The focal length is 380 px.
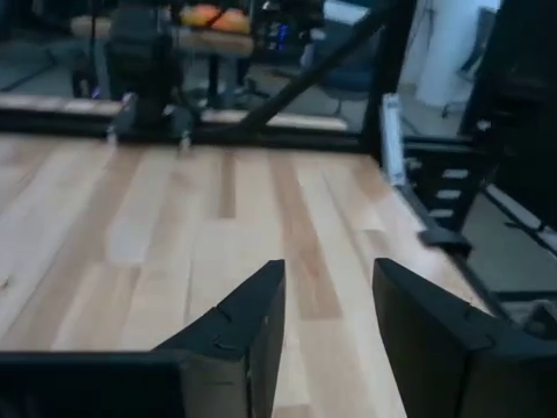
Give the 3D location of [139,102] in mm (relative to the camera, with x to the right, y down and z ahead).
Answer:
(-209, -161, 581)

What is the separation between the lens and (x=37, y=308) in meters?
0.307

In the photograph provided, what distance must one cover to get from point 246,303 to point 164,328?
25.2 cm

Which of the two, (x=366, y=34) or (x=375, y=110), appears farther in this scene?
(x=375, y=110)

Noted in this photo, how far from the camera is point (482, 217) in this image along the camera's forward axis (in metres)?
2.295

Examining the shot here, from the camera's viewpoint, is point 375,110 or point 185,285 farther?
point 375,110

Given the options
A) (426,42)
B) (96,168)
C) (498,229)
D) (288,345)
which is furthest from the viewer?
(426,42)

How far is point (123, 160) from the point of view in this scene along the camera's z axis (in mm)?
549

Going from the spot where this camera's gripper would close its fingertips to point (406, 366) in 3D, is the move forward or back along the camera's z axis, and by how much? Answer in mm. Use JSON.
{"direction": "back", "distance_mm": 27}

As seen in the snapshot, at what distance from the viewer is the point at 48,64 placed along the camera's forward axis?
12.787 ft

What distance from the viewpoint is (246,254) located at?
391 millimetres

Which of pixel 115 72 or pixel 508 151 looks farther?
pixel 508 151

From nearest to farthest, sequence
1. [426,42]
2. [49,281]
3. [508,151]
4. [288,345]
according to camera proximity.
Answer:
[288,345], [49,281], [508,151], [426,42]

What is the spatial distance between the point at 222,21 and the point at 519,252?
77.60 inches

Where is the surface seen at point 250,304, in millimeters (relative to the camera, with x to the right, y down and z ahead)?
(-6, 19, 75)

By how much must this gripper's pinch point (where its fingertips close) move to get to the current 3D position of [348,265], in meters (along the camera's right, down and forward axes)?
(0.058, 0.039, 0.281)

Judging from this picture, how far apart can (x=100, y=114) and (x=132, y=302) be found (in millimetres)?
438

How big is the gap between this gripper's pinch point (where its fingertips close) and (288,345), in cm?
20.7

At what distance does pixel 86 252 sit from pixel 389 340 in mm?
351

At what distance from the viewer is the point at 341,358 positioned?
0.955 feet

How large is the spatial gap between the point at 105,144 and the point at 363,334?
482 millimetres

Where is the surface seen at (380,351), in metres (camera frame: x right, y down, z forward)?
(0.083, 0.116, 0.301)

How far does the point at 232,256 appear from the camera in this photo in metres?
0.387

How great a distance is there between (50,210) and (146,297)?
0.610ft

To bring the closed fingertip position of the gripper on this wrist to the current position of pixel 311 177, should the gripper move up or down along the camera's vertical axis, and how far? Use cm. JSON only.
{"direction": "up", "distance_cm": 6.8}

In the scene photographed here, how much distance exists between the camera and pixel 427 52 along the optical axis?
3569mm

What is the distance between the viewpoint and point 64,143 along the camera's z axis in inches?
22.79
